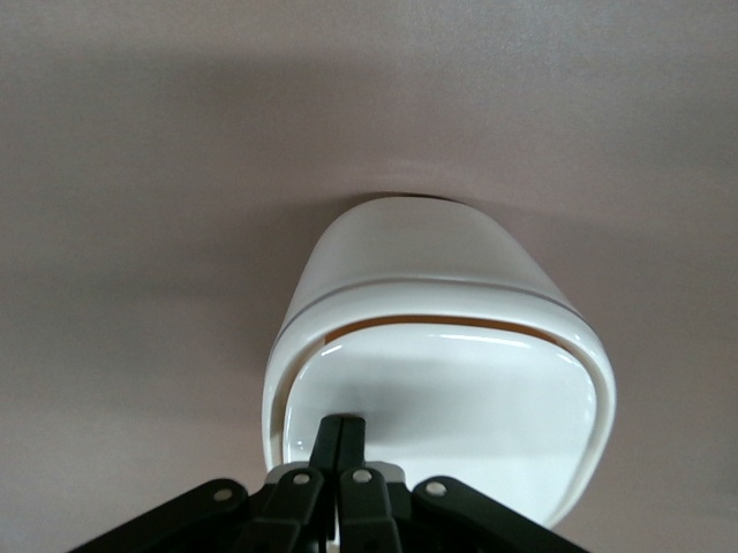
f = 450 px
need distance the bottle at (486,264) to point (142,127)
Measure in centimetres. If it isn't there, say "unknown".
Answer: unknown
How far away does the trash can at (437,346) sit from the point where this was shot? Measure in centimetres. If it isn't there, say "unknown".
Answer: 14
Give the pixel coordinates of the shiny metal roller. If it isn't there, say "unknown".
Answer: unknown
